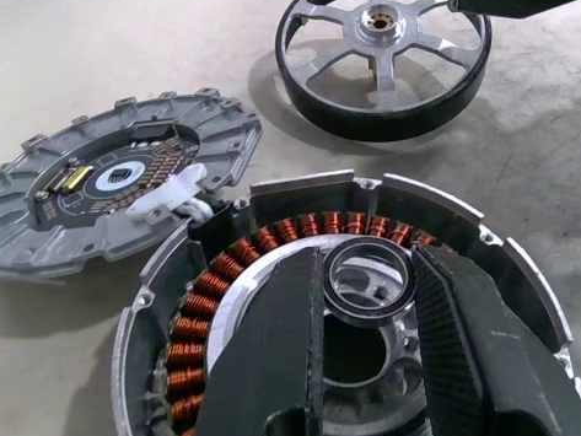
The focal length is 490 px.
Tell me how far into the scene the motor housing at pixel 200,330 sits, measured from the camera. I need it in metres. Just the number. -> 0.115
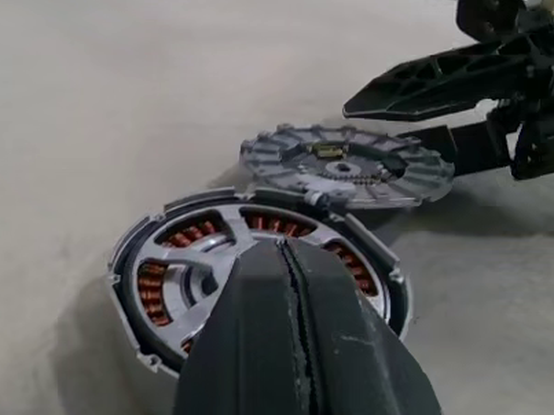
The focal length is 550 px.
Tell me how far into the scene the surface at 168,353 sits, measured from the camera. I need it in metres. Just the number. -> 0.145
